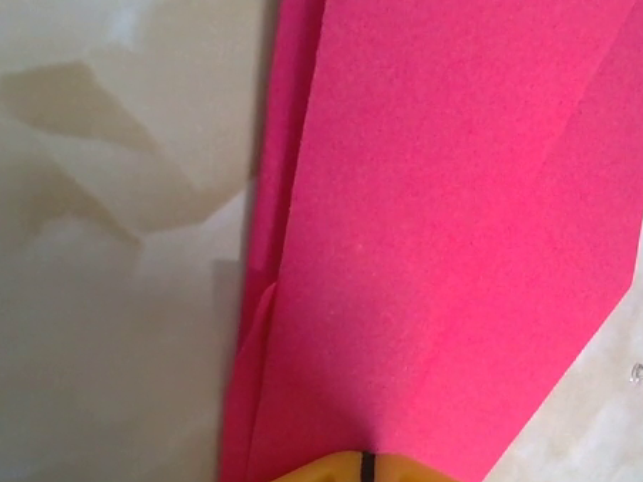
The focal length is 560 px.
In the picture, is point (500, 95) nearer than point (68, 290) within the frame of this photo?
No

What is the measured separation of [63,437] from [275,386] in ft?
0.09

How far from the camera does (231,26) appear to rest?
0.227 feet

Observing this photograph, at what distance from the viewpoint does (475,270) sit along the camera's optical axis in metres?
0.10

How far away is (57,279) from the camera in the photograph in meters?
0.06

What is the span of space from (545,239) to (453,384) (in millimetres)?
33

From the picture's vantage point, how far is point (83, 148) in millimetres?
63

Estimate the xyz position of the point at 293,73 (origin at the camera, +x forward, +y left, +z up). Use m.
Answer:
(0.073, 0.003, 0.021)

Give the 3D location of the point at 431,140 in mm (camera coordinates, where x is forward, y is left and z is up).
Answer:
(84, -17, 15)

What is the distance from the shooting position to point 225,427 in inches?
3.06

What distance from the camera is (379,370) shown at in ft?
0.29

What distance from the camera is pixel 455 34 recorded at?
0.271ft

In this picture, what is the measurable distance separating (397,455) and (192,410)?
3.4 centimetres

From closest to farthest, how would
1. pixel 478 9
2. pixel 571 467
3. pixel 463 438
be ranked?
pixel 478 9
pixel 463 438
pixel 571 467

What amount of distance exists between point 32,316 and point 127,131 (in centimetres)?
2.3

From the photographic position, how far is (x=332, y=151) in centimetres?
7.7

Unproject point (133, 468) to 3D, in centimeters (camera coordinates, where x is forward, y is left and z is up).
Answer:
(7.2, 2.4, -3.0)

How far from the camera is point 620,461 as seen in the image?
14.2cm

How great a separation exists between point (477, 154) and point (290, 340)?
0.04 metres

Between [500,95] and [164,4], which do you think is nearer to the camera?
[164,4]

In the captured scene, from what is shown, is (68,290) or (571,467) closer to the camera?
(68,290)

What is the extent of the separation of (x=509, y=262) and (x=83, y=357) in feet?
0.24

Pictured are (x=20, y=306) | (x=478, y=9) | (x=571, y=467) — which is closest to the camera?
(x=20, y=306)
